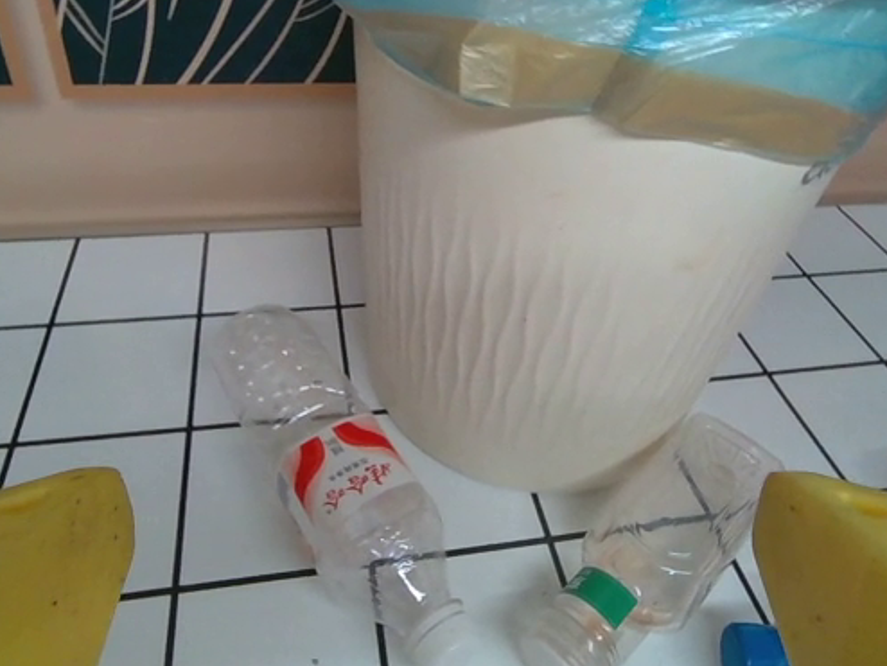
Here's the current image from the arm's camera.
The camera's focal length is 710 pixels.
From the fingertips, how would one move along the gripper's axes to arrive at the blue cap? Reply in plain English.

In gripper coordinates, the offset from the fingertips to the blue cap is 5.6 inches to the right, 9.2 inches down and 5.4 inches forward.

The red-and-white label at 347,465: left or right of the hand? Reply in plain English.

The red-and-white label at 347,465 is positioned to the gripper's left.

Camera view: the bottle at 370,525 left or right of the gripper? Reply in plain English.

Compared with the jaws, the bottle at 370,525 is off to the left.

Does the hand have to go higher or lower in its camera image to point at the bottle at 370,525? Reply in plain English.

To face the bottle at 370,525 head-on, the arm should shift in its camera frame down.

How much distance separates the camera from the red-and-white label at 347,465? Reply in plain English.

The distance between the lens and the red-and-white label at 347,465 is 13.7 inches.

What is the depth gap between the gripper fingertips and the bottle at 370,525, along the approach direction only? Reply in plain English.

The along-axis distance from the fingertips to the bottle at 370,525 works out to 6.7 inches.

